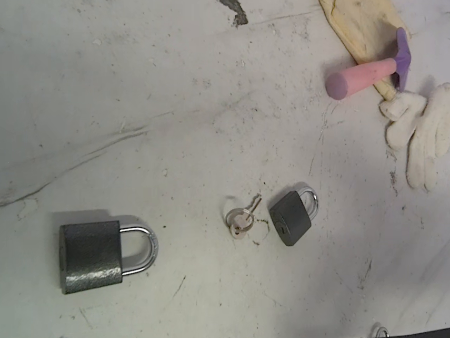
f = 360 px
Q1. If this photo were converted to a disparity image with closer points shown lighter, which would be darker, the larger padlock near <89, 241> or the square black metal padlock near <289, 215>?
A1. the square black metal padlock

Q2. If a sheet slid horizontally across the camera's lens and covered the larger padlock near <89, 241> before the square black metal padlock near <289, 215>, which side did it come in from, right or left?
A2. left

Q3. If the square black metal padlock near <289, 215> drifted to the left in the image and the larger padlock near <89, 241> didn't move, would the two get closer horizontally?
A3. yes

